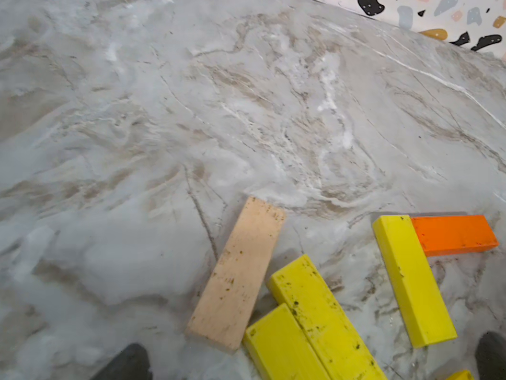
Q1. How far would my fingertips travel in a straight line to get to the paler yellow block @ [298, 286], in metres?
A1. 0.110 m, roughly.

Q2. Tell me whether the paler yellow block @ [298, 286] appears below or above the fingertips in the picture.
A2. The paler yellow block @ [298, 286] appears above the fingertips in the picture.

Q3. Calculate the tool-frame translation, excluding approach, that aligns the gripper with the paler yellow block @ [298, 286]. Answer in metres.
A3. Aligning the claw with the paler yellow block @ [298, 286] in the gripper's own frame takes 0.002 m to the left and 0.063 m down.

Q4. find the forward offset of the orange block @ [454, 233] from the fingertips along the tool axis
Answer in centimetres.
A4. That'd be 16.2 cm.

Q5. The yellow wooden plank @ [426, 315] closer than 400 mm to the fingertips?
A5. Yes.

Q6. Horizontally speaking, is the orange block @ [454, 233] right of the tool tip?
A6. Yes.

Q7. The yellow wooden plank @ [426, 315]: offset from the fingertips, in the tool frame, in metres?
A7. Shift 0.086 m to the right, 0.092 m down and 0.094 m forward.

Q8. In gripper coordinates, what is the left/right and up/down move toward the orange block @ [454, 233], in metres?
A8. The in-plane displacement from the gripper axis to the orange block @ [454, 233] amounts to 0.132 m to the right and 0.079 m down.

